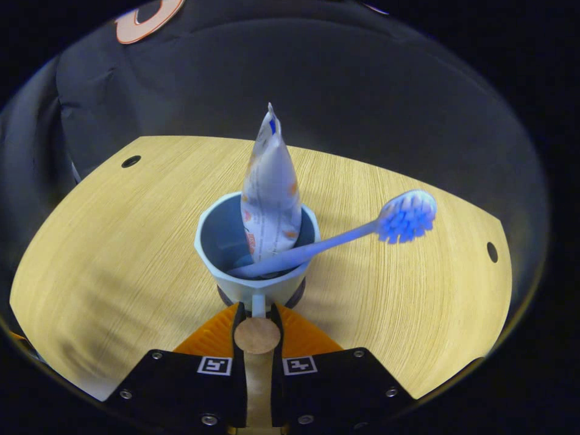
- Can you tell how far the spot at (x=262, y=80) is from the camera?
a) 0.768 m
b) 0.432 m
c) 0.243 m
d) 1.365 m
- c
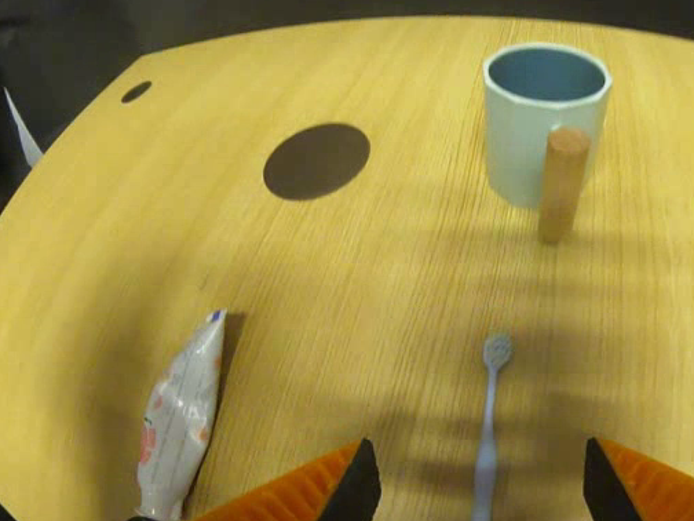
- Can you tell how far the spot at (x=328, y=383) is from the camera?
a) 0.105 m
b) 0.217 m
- b
